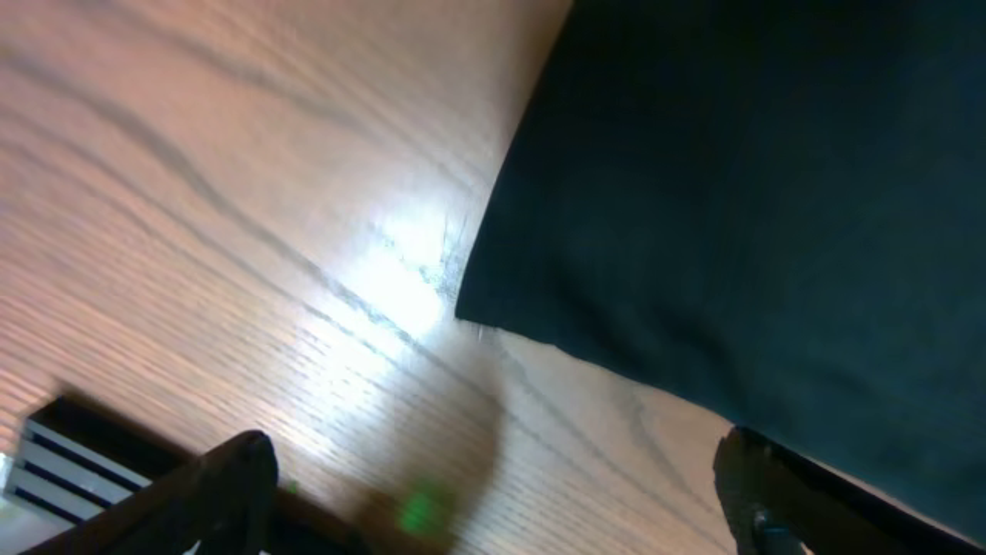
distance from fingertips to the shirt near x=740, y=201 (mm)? ~160 millimeters
